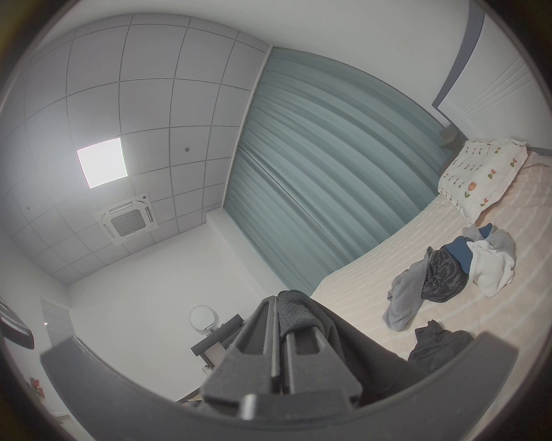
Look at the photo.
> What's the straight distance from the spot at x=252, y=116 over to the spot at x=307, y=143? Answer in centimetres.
About 107 centimetres, straight-line.
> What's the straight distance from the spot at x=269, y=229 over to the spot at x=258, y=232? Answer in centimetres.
About 36 centimetres, straight-line.
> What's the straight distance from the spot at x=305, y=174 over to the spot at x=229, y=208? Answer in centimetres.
About 219 centimetres, straight-line.
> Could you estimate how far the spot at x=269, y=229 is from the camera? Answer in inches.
Estimated at 103 inches.
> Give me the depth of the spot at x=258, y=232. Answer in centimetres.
Looks like 288 centimetres.
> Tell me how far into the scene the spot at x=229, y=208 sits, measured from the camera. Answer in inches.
That's 134 inches.
